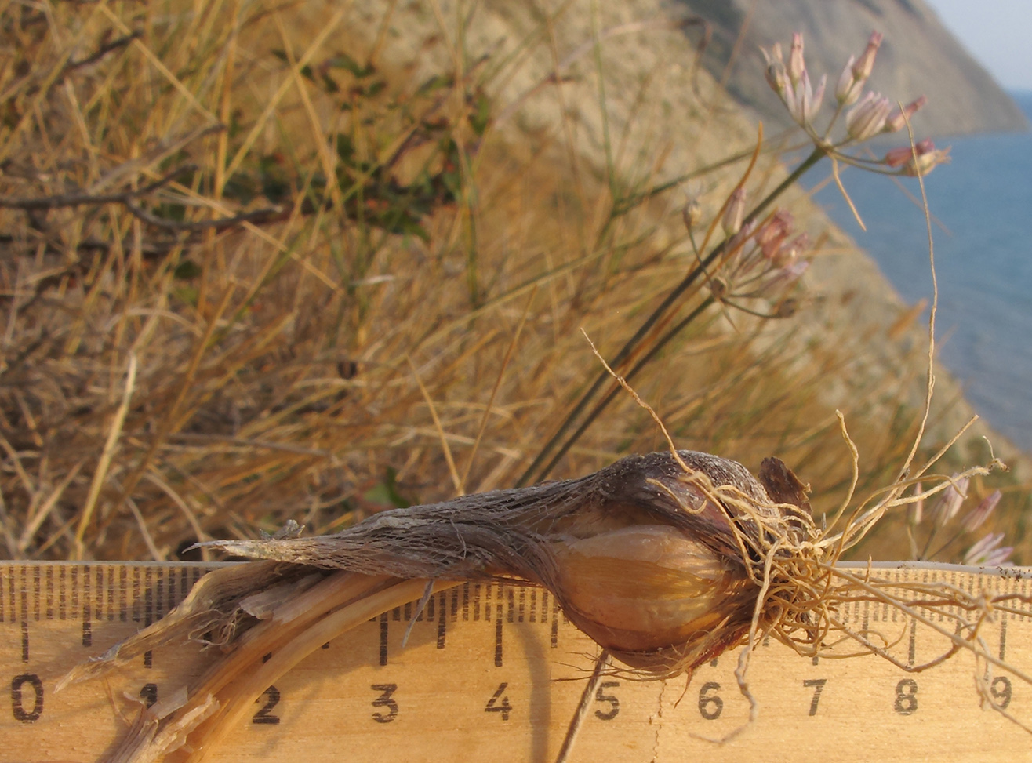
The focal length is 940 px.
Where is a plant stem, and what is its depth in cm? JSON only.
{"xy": [649, 325], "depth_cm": 11.0}
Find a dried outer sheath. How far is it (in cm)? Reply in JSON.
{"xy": [590, 550], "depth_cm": 8.6}
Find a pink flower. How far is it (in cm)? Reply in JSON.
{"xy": [917, 158], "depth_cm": 10.6}
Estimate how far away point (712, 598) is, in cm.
8.5
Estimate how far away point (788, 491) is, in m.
0.090
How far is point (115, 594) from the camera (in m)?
0.098
